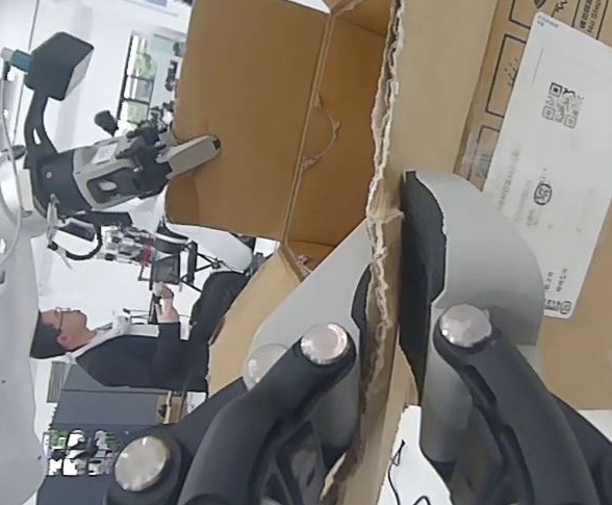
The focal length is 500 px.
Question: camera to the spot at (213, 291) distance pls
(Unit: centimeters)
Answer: About 239.0 cm

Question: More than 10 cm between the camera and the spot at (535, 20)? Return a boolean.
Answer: True

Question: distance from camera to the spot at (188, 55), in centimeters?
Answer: About 44.5 cm

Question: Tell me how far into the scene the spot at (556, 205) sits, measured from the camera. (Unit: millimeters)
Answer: About 213 mm

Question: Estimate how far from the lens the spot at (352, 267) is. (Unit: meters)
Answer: About 0.108 m

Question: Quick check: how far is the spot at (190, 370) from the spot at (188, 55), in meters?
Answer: About 2.011 m

